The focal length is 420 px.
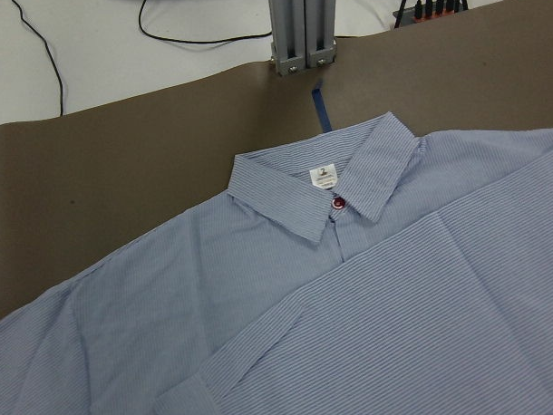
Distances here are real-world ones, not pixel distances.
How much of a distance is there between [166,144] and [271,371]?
0.840 ft

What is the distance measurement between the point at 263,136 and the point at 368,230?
149 mm

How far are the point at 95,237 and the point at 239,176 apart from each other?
0.16 metres

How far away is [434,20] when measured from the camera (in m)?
0.48

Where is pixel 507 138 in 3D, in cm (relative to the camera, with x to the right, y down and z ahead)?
(22.9, -6.9, 41.7)

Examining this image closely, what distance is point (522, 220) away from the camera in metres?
0.38

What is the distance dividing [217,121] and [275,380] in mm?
269

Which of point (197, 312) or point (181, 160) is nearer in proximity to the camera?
point (197, 312)

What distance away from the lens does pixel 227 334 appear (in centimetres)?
36.6

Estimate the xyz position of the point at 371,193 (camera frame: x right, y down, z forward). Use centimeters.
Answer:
(9.2, -1.4, 40.8)

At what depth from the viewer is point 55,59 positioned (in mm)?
664

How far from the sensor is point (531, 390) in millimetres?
322

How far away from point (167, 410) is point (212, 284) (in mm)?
110

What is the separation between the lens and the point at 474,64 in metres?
0.46

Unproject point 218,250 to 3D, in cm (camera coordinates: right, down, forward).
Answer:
(-5.5, 4.1, 39.9)

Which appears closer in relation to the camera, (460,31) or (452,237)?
(452,237)

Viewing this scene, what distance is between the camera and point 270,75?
0.47m

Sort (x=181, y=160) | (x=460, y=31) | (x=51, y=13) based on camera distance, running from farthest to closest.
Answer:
1. (x=51, y=13)
2. (x=460, y=31)
3. (x=181, y=160)

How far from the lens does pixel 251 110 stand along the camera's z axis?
0.46 m

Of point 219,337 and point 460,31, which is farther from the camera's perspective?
point 460,31

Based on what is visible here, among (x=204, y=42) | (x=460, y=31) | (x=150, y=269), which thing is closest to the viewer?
(x=150, y=269)

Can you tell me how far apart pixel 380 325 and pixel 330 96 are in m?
0.24

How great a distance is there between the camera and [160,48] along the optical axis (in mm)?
652
